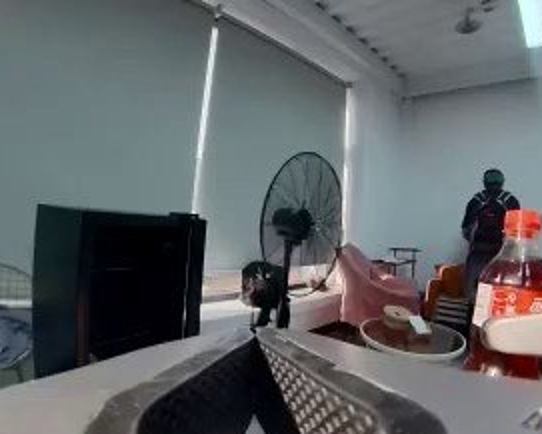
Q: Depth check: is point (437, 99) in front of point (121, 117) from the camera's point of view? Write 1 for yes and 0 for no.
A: 0
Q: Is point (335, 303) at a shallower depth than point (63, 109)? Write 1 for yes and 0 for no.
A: 0
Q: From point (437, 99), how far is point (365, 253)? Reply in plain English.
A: Approximately 2.13 meters.
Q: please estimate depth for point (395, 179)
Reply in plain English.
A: Roughly 3.57 meters.
